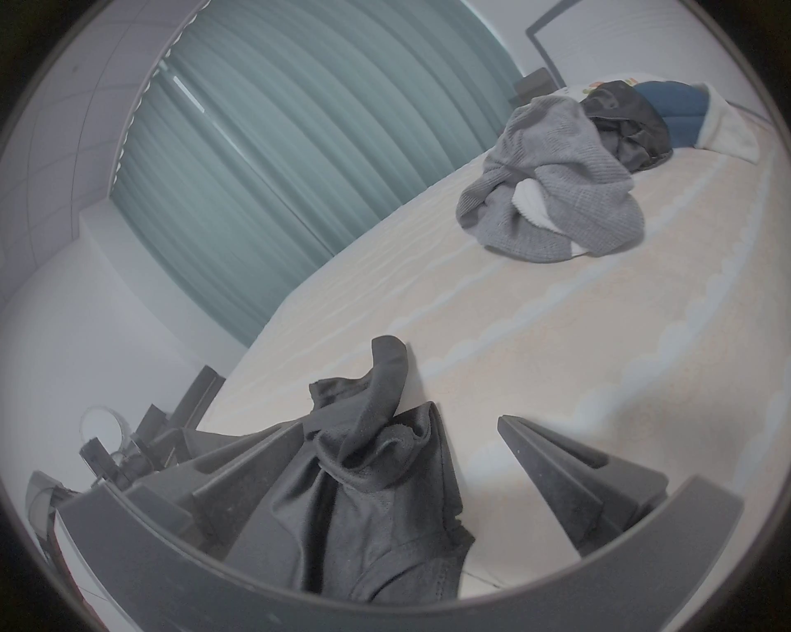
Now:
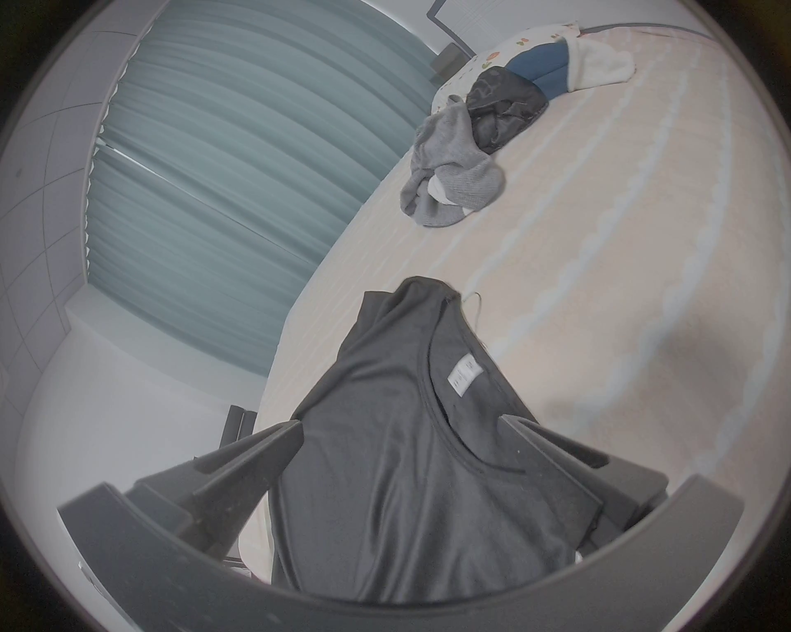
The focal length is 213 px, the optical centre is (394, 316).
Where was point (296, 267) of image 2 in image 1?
[311, 250]
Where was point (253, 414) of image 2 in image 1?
[222, 381]
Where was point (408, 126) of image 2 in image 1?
[475, 142]
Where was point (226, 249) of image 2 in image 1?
[249, 208]
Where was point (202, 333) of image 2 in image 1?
[200, 284]
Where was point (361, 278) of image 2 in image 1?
[371, 291]
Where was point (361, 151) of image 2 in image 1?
[418, 151]
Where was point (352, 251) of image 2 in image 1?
[374, 252]
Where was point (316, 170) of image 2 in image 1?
[365, 156]
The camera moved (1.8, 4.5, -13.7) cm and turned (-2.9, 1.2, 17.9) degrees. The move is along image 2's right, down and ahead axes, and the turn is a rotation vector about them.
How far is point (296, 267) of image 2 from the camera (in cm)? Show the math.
Same point in image 1: (311, 250)
Lens distortion: too large to triangulate
Depth by eye ≈ 155.5 cm
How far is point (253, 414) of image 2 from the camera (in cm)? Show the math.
Same point in image 1: (222, 381)
Lens distortion: too large to triangulate
Depth by eye ≈ 189.7 cm
